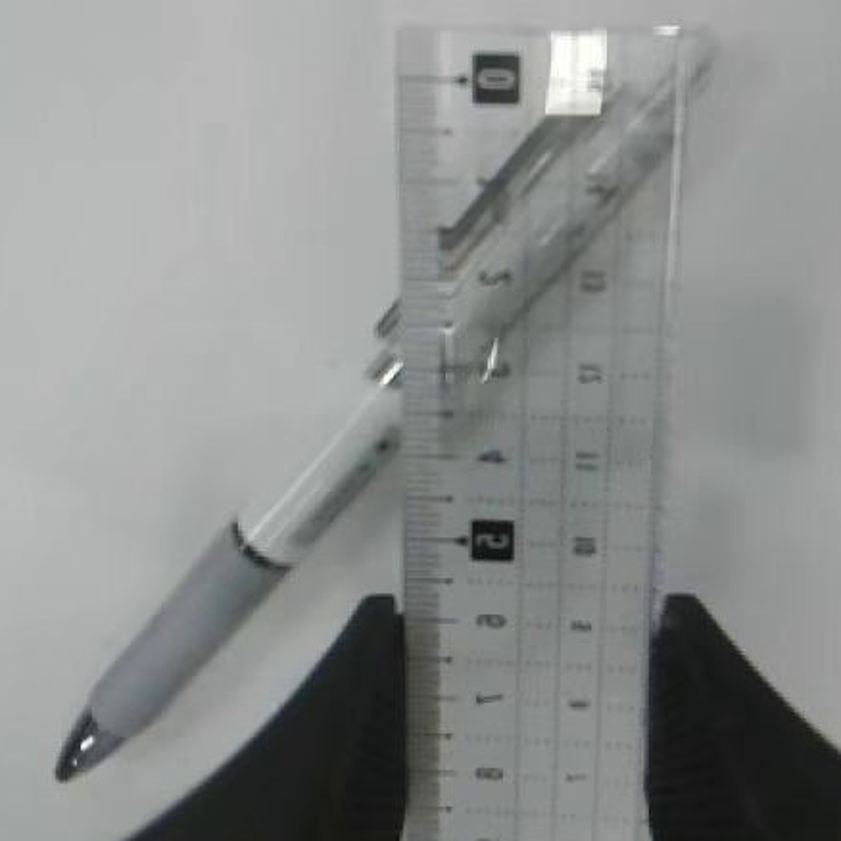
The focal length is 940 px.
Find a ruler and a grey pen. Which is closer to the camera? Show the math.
Ruler: at (536, 135), depth ≈ 9.6 cm
Grey pen: at (271, 536), depth ≈ 14.4 cm
Comparison: 9.6 < 14.4
Closer to the camera: ruler
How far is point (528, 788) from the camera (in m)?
0.11
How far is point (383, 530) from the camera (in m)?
0.15
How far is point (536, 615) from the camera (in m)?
0.11
